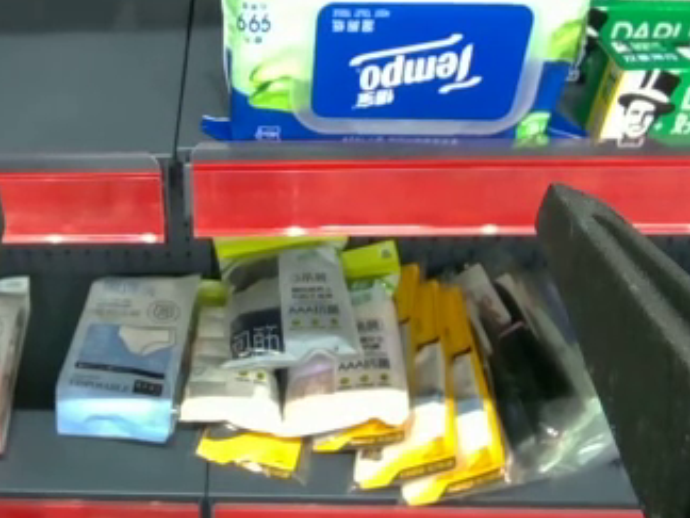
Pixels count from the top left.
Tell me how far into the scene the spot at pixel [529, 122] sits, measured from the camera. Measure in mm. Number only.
350
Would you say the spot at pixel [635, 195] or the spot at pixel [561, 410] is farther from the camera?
spot at pixel [561, 410]
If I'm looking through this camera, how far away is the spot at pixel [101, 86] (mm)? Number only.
395
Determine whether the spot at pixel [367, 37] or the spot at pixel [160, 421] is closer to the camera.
spot at pixel [367, 37]
